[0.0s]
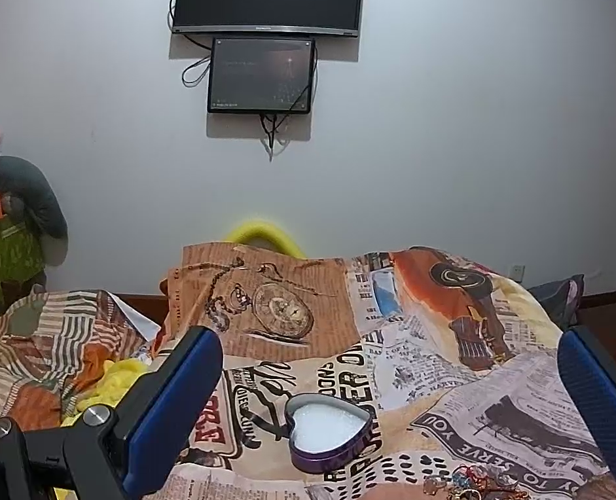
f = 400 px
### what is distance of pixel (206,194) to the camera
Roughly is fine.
1.6 meters.

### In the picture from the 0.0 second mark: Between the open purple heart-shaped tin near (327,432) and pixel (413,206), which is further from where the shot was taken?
Pixel (413,206).

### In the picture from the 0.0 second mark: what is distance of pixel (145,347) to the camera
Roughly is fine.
0.9 meters.

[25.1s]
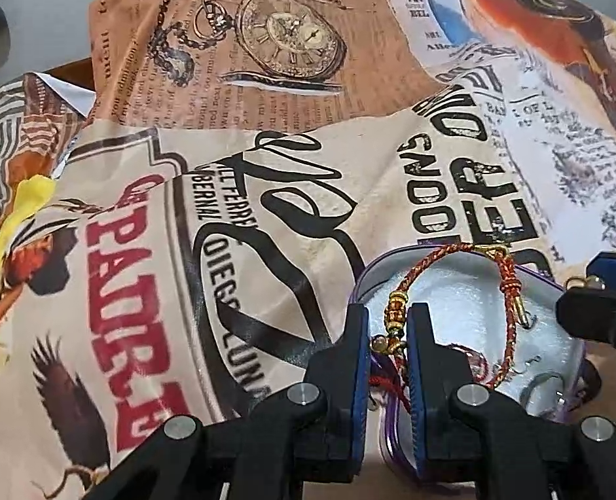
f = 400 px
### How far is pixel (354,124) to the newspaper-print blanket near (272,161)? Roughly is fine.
0.1 meters.

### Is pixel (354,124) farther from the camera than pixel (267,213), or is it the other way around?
Pixel (354,124).

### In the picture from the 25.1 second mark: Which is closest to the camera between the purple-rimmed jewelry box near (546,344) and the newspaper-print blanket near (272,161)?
The purple-rimmed jewelry box.

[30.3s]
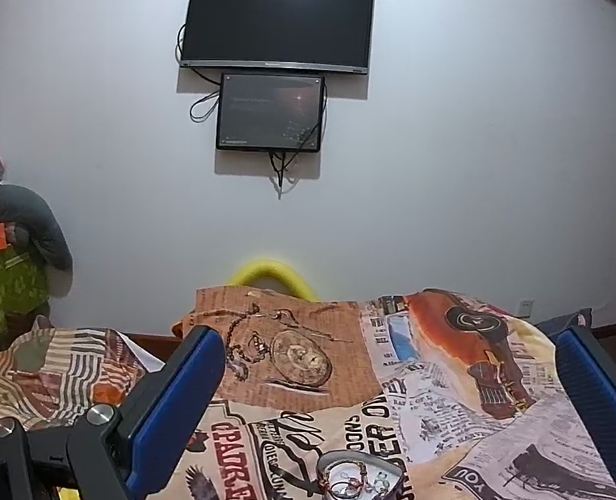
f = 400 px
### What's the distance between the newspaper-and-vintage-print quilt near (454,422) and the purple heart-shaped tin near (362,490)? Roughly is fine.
0.2 meters.

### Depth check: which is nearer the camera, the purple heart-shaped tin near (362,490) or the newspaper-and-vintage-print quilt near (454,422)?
The purple heart-shaped tin.

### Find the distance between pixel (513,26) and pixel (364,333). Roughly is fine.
1.5 meters.

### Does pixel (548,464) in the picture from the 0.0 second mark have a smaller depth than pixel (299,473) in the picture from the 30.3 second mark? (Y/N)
Y.

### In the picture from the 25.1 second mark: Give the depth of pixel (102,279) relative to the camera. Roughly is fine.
0.2 meters.

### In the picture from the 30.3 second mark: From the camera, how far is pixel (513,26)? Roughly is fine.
1.4 meters.

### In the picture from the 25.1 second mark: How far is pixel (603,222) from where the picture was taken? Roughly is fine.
0.2 meters.

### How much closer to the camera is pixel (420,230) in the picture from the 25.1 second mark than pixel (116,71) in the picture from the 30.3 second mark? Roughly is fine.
1.2 meters.

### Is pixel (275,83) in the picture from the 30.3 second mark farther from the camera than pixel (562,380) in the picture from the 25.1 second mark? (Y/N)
Y.

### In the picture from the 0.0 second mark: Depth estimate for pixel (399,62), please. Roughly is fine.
1.5 meters.

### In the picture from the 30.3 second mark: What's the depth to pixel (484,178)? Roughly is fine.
1.6 meters.

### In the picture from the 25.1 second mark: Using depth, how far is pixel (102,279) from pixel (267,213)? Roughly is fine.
0.1 meters.

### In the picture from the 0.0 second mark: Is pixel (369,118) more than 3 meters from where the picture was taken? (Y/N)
N.

